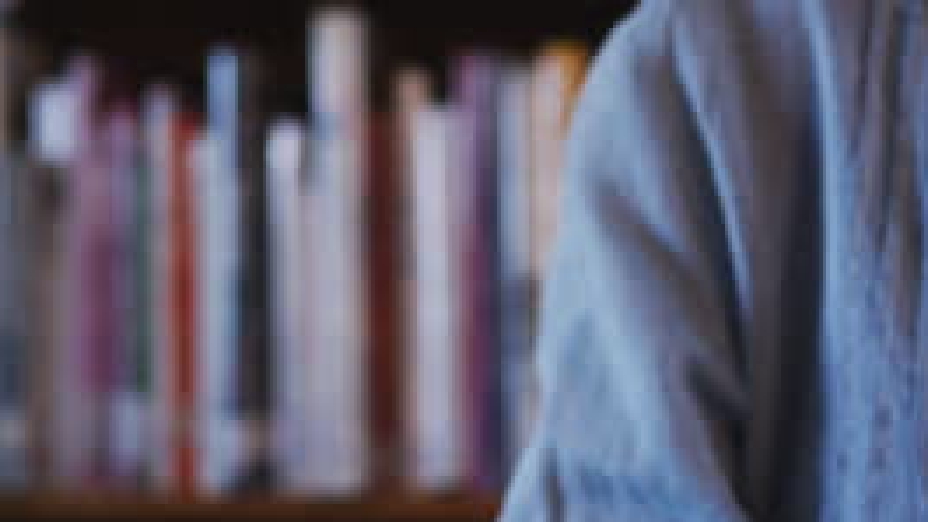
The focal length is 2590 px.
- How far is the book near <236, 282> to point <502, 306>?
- around 0.5 feet
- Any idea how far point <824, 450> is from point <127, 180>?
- around 2.0 feet
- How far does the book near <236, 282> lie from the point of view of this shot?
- around 4.7 feet
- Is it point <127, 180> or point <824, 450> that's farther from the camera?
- point <127, 180>
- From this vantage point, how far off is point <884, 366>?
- around 3.2 feet
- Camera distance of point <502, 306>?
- around 4.7 feet
